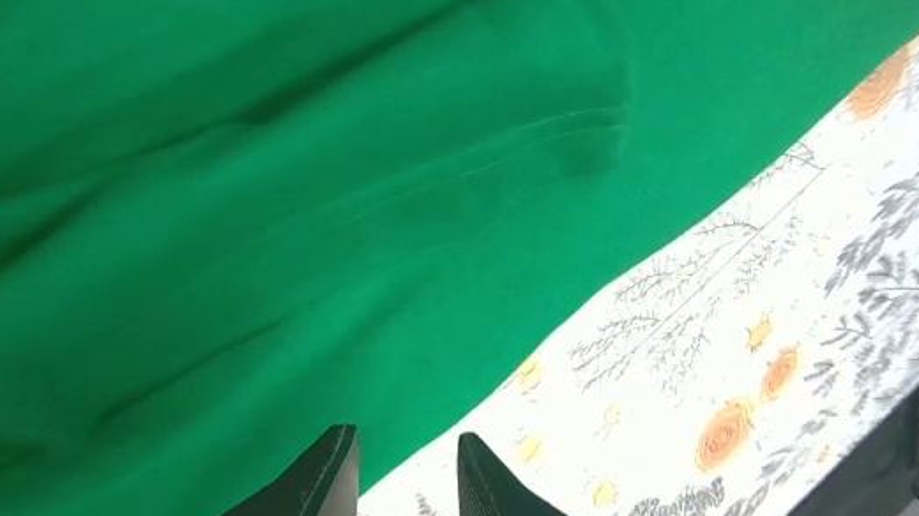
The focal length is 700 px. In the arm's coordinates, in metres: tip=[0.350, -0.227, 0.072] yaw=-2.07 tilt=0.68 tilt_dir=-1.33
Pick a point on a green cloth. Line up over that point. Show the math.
Green cloth: at (212, 195)
Spot straight below the gripper: (318, 366)
Offset right in the image ≈ -0.023 m
Offset up in the image ≈ 0.049 m
Image right, in the arm's axes = (cos(yaw), sin(yaw)) = (cos(-2.07), sin(-2.07)) = (-0.479, -0.878)
Image up, in the arm's axes = (-sin(yaw), cos(yaw)) = (0.878, -0.479)
Move = offset right * image right + offset up * image up = -0.023 * (-0.479, -0.878) + 0.049 * (0.878, -0.479) = (0.054, -0.003) m
Goal = tip + move = (0.350, -0.227) + (0.054, -0.003) = (0.404, -0.230) m
Length of the move = sqrt(0.054^2 + (-0.003)^2) = 0.054 m
Already lined up (within 0.02 m)? 0.054 >= 0.02, so no
